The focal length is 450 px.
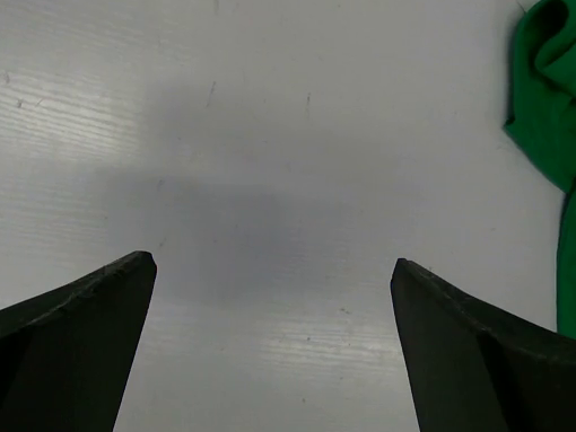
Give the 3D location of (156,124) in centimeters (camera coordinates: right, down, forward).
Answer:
(-8.1, -5.6, 27.3)

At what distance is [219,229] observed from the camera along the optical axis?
29.6cm

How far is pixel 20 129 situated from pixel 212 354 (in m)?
0.188

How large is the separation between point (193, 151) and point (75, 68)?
0.270 feet

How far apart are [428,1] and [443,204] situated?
0.147 meters

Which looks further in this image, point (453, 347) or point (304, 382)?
point (304, 382)

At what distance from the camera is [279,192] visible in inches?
11.93

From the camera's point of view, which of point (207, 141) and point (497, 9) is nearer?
point (207, 141)

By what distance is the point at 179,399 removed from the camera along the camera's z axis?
0.310 metres

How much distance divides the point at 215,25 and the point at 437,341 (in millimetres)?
238

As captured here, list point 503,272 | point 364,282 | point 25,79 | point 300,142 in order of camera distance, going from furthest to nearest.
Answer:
point 503,272
point 364,282
point 300,142
point 25,79

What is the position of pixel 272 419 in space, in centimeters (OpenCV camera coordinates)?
(-1.1, 15.3, 33.4)

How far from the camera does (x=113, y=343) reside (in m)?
0.119

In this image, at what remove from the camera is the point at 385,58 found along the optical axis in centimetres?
30.6

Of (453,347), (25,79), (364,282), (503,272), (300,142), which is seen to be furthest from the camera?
(503,272)

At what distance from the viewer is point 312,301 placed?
1.067 feet

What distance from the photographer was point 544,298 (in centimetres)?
38.9

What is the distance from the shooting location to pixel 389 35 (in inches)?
11.98

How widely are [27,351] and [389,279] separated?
28.9 centimetres

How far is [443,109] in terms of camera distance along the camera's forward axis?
1.069 feet

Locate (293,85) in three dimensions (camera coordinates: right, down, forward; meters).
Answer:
(0.003, -0.086, 0.292)

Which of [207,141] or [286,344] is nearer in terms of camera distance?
[207,141]

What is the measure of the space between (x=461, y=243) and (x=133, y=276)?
0.286 meters
